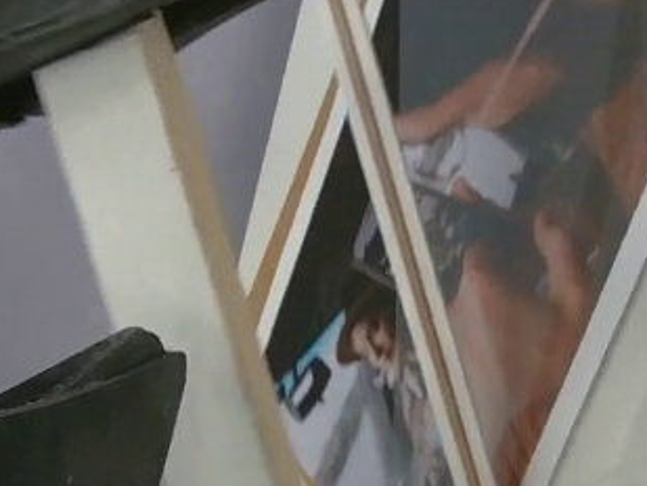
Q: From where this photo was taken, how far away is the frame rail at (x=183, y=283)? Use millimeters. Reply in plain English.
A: The frame rail at (x=183, y=283) appears at a camera distance of 169 mm.
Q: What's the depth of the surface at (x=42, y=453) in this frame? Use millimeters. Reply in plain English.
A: The camera sees the surface at (x=42, y=453) at a depth of 103 mm.
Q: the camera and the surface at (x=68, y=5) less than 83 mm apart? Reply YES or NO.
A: NO.
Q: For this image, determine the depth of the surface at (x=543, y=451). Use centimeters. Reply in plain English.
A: The depth of the surface at (x=543, y=451) is 49.0 cm.
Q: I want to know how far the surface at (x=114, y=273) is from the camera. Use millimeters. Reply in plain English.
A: The range from the camera to the surface at (x=114, y=273) is 172 mm.
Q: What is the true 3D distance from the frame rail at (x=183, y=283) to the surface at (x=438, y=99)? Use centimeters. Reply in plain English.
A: As the crow flies, the frame rail at (x=183, y=283) to the surface at (x=438, y=99) is 44.4 cm.
